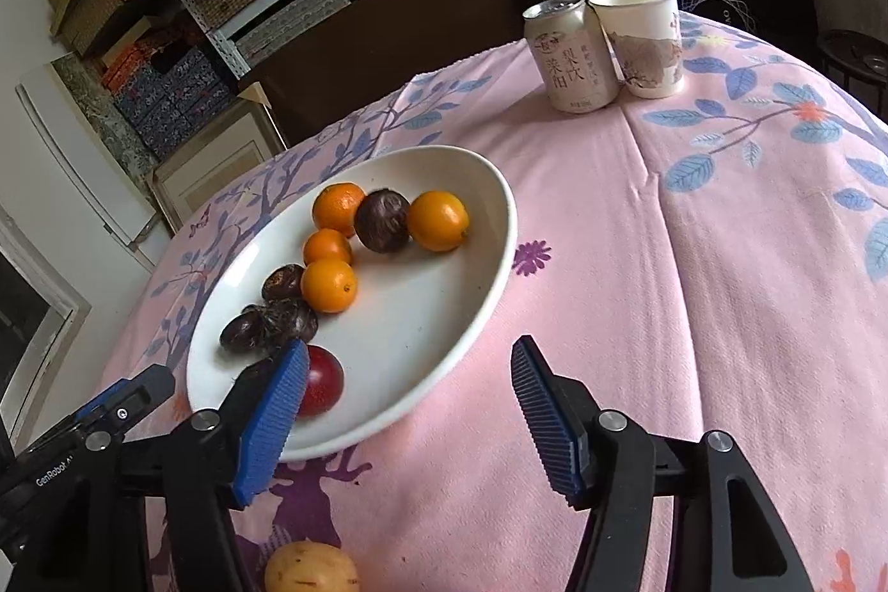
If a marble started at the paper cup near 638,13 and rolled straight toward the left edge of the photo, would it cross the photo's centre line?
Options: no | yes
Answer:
yes
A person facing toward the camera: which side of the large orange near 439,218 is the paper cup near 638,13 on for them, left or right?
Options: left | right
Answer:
left
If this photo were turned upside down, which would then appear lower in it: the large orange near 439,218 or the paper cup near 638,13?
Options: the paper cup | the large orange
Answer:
the paper cup
